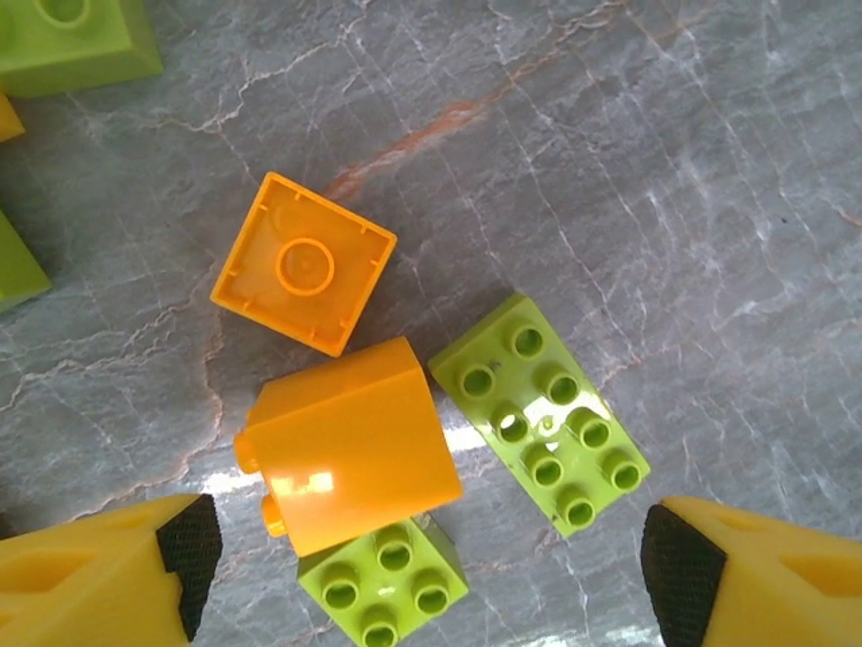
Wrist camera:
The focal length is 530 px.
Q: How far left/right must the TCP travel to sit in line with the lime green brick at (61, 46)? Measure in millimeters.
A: Left: 70 millimeters
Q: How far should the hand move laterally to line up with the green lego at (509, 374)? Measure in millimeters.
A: Right: 20 millimeters
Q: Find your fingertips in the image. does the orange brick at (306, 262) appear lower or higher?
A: Higher
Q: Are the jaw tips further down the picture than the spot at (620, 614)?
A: No
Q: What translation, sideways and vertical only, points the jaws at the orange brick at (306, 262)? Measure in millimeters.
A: Left: 29 millimeters, up: 32 millimeters
